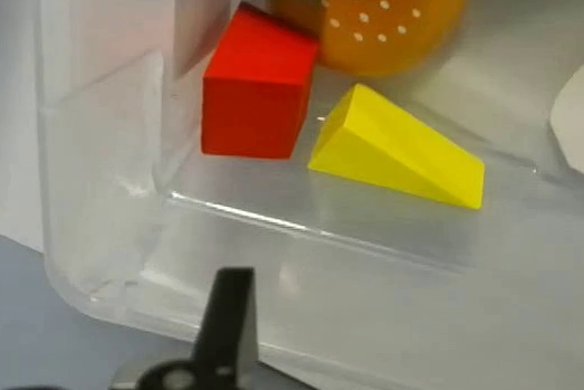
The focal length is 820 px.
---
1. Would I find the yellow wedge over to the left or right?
right
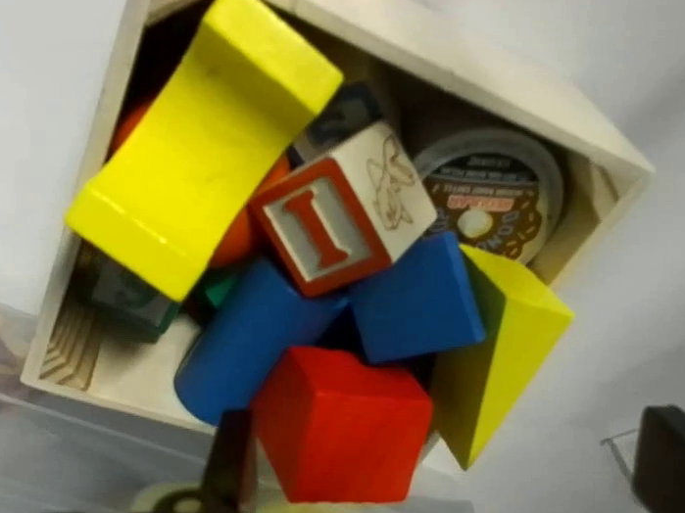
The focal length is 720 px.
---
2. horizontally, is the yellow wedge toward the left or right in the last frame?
right
